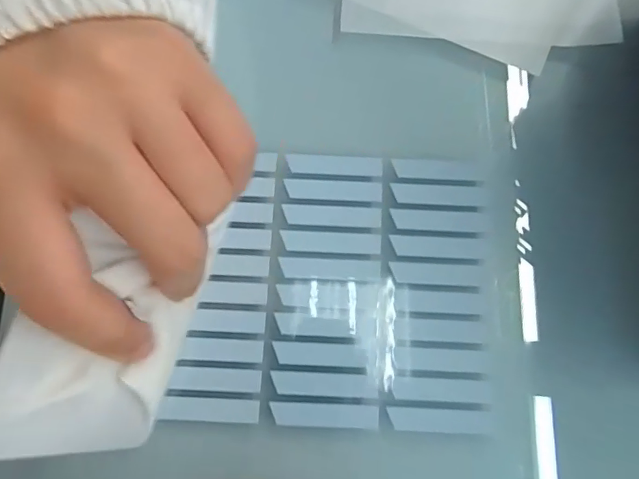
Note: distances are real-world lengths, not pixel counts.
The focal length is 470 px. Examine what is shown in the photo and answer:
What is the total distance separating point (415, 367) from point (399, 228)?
0.06 metres

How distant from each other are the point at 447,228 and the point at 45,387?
0.16 meters

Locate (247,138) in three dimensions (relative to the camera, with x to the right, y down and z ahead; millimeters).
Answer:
(-22, -31, 146)

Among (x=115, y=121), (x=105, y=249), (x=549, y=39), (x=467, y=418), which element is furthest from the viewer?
(x=549, y=39)

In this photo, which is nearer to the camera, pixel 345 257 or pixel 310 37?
pixel 345 257

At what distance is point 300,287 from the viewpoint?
198mm

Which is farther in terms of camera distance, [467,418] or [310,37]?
[310,37]

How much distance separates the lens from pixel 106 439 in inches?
6.48

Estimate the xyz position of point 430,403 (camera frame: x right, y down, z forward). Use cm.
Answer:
(4.4, 6.5, 18.9)

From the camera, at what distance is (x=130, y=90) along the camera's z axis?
123 millimetres

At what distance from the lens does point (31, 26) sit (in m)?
0.13

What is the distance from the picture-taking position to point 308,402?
18.8 cm

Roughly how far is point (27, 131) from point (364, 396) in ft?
0.48

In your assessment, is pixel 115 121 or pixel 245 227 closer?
pixel 115 121

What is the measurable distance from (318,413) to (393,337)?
0.04 meters

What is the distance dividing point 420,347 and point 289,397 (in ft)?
0.18

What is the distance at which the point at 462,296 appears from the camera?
0.20 metres

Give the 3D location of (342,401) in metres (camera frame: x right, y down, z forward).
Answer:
(0.009, 0.064, 0.188)

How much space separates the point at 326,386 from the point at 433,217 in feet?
0.28

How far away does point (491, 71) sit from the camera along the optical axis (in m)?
0.22

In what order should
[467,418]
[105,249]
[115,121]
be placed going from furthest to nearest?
1. [467,418]
2. [105,249]
3. [115,121]

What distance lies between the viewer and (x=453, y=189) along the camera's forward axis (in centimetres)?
20.7

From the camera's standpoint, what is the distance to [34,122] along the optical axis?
118 millimetres
